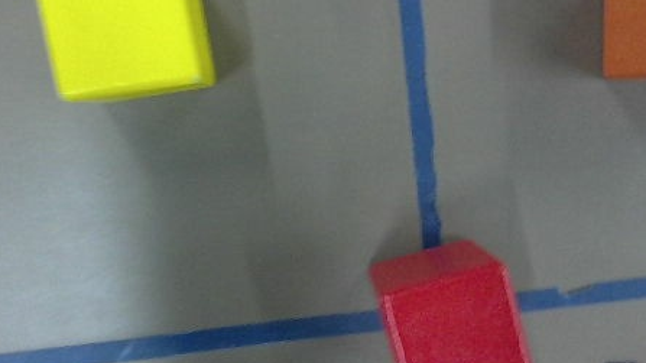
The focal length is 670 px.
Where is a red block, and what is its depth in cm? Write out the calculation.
Position in the image: (447, 301)
Endpoints: (390, 341), (517, 305)
Size in the image = √((517 − 390)² + (341 − 305)²) = 132 px
Real size ≈ 4.9 cm
Distance from the camera = focal length × real size ÷ size in the image = 670 × 4.9 ÷ 132 = 24.9 cm
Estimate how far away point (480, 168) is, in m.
0.293
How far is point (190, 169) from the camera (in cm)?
28.4
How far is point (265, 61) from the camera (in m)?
0.283
